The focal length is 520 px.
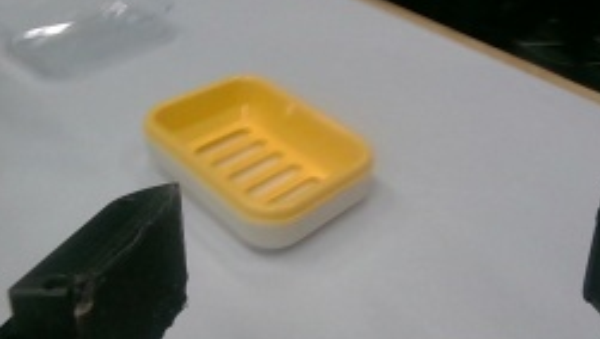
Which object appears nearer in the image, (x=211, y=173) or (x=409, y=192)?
(x=211, y=173)

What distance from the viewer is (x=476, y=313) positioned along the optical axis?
0.864 ft

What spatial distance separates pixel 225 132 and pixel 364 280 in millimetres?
145

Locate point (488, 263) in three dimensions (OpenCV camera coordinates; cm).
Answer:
(10.9, 5.4, 29.1)

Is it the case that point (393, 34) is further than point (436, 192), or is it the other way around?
point (393, 34)

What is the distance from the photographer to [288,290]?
10.75 inches

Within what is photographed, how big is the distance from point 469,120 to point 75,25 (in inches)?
14.67

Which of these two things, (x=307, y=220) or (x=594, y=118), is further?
(x=594, y=118)

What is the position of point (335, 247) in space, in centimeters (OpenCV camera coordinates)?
(2.1, 4.5, 29.7)

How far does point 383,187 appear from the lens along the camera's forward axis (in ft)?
1.117

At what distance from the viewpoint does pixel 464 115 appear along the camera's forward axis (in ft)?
1.362

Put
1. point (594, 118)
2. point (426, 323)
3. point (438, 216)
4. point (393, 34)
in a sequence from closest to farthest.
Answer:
1. point (426, 323)
2. point (438, 216)
3. point (594, 118)
4. point (393, 34)

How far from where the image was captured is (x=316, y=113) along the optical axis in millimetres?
341

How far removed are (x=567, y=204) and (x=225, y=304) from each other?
0.231 m

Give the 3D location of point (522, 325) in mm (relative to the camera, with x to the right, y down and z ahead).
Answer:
(115, 81, 259)

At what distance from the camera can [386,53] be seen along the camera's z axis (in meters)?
0.495

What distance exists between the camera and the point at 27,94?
0.411m

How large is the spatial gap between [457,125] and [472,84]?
0.073m

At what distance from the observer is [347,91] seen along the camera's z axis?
0.436 m

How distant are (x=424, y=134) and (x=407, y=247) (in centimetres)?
12.0

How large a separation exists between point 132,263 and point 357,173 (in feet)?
0.772

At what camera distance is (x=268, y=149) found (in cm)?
35.1

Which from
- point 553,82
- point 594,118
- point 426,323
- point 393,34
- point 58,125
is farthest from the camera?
point 393,34
